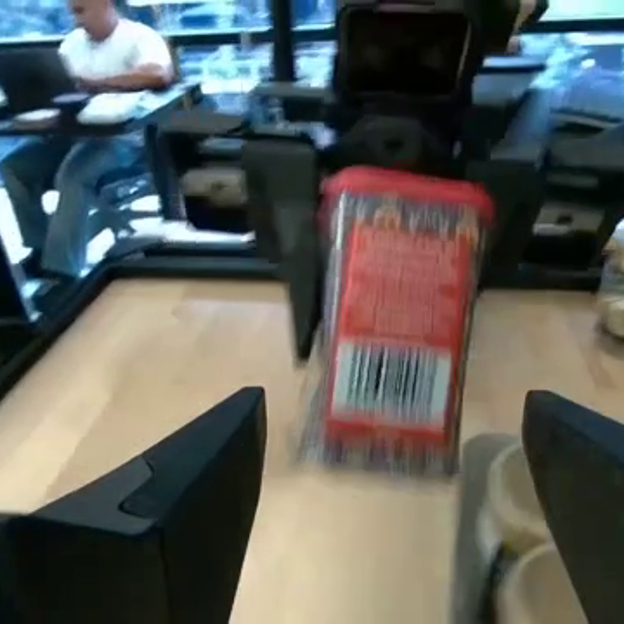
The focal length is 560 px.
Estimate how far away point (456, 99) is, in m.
0.219
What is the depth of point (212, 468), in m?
0.075
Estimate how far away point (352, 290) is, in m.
0.148
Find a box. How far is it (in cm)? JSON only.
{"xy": [397, 321], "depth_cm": 14.9}
